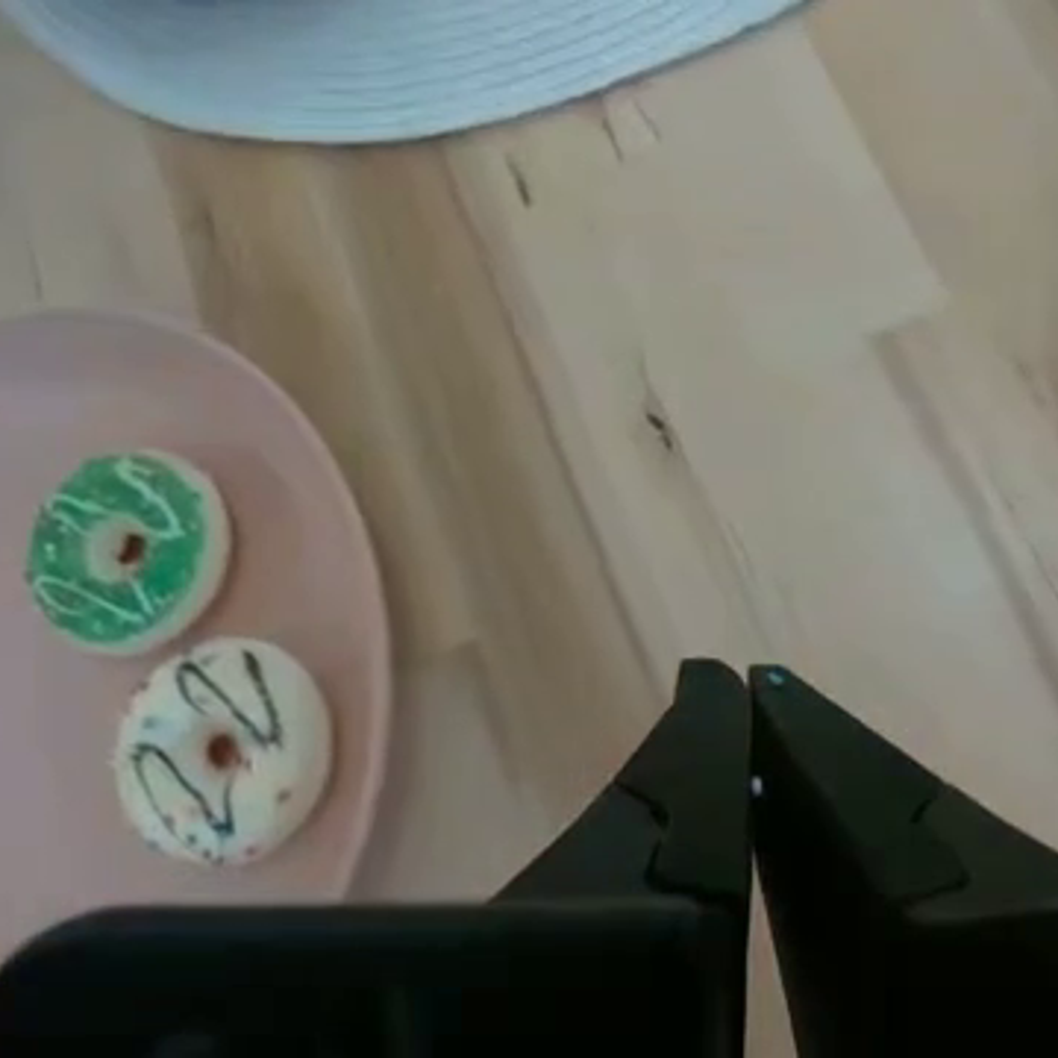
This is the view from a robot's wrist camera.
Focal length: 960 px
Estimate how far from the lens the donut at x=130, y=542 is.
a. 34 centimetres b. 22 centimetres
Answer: b.
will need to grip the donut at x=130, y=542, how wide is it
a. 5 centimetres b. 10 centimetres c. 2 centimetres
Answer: a.
